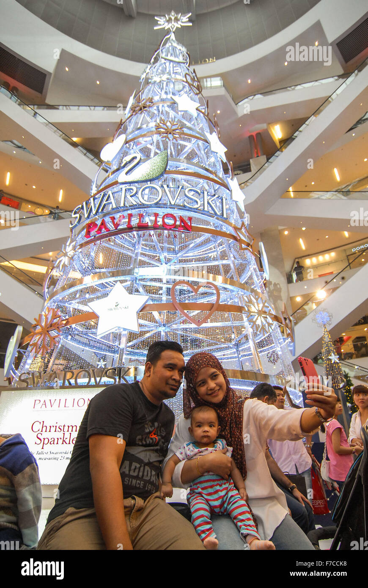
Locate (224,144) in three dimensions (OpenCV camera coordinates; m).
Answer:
(2.04, -7.50, 17.08)

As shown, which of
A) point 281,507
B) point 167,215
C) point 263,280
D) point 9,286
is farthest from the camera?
point 9,286

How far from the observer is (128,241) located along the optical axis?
6258mm

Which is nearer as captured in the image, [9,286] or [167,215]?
[167,215]

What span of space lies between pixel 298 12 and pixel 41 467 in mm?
20146

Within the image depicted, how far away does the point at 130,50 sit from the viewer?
16781 millimetres

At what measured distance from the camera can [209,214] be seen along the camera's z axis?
4.48 meters

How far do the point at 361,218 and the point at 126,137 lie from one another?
7.98 meters

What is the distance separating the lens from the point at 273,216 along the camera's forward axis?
11812mm

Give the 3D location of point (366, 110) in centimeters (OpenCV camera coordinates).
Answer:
(570, -574, 1068)

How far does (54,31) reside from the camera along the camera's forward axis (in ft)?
48.6

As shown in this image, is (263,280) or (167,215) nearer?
(167,215)

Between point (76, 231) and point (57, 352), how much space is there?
1.75 meters

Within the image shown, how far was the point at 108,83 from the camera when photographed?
51.9 feet

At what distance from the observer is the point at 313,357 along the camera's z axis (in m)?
9.88

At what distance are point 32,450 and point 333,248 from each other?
17.7 metres

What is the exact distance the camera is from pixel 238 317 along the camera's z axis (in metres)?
5.69

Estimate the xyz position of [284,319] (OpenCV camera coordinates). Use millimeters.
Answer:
(1499, 383, 5113)

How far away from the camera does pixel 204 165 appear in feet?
18.9

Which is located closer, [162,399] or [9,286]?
[162,399]

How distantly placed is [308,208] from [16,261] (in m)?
13.1

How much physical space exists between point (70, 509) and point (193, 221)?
19.8 feet

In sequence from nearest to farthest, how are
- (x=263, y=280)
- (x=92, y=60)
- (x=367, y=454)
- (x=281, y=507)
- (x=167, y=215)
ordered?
1. (x=367, y=454)
2. (x=281, y=507)
3. (x=167, y=215)
4. (x=263, y=280)
5. (x=92, y=60)
